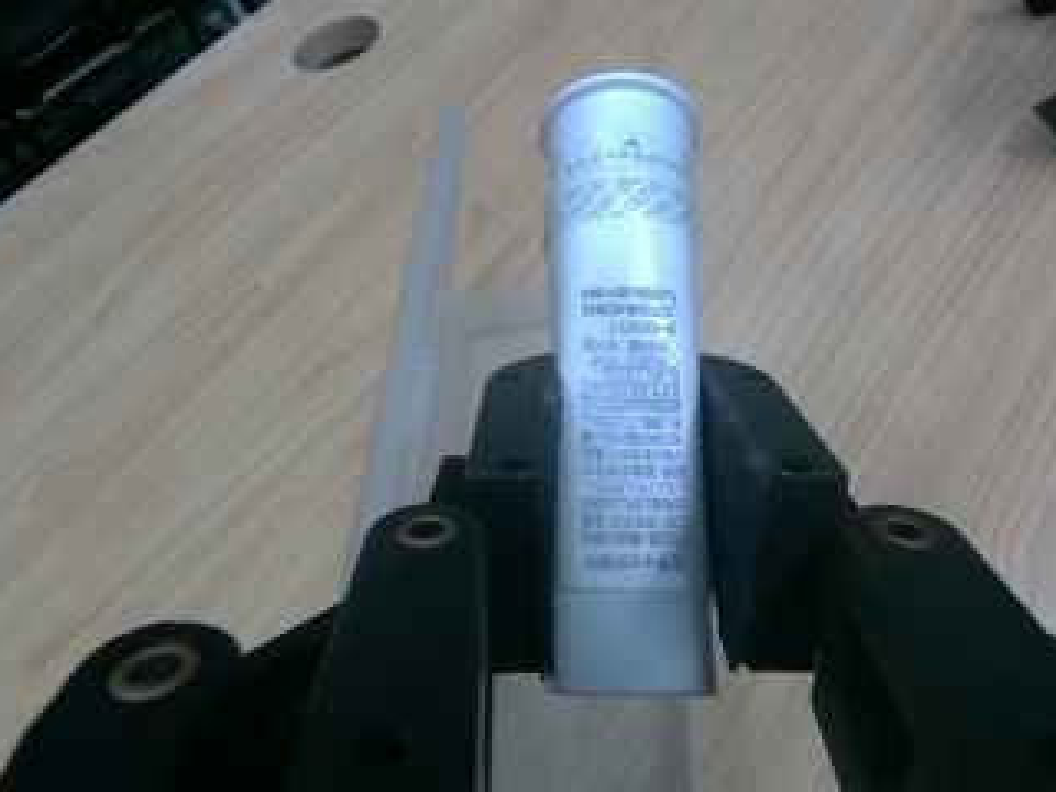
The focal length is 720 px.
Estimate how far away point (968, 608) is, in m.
0.06
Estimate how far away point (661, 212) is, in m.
0.11
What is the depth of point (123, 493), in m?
0.24
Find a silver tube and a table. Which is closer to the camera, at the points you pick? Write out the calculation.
Silver tube: pixel (625, 348), depth ~ 9.9 cm
Table: pixel (120, 331), depth ~ 28.8 cm
Compare the depths: 9.9 < 28.8
Closer to the camera: silver tube
